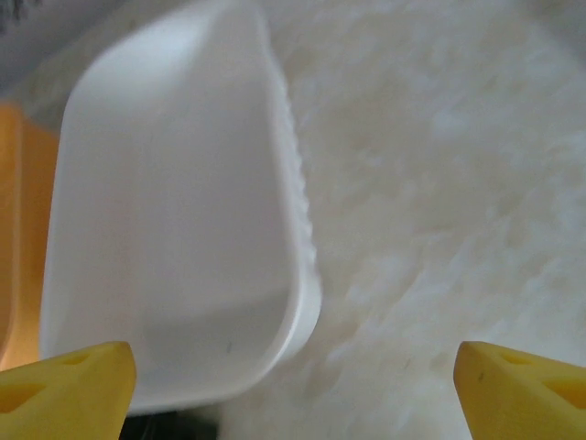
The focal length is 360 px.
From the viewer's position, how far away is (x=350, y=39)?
26.2cm

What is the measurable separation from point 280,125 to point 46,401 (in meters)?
0.15

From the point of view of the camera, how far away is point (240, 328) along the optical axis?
0.739 feet

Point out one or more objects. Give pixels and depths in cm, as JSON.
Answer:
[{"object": "tray", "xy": [174, 202], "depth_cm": 27.6}]

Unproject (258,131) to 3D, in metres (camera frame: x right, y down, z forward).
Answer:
(-0.025, -0.068, 0.265)

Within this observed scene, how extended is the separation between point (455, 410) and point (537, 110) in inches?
6.49

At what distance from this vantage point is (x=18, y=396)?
71mm

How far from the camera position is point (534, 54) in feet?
0.68

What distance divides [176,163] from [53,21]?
0.983 feet

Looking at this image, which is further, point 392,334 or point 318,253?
point 318,253

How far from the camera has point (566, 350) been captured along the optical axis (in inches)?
6.38

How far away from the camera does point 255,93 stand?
277 millimetres

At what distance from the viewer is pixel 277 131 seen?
179mm

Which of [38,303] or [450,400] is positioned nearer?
[450,400]

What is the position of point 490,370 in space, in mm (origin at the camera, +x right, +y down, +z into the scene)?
(43, 32, 78)

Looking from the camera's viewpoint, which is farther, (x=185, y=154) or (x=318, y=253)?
(x=185, y=154)

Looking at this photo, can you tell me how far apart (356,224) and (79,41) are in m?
0.41

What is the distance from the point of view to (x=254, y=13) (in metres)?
0.21
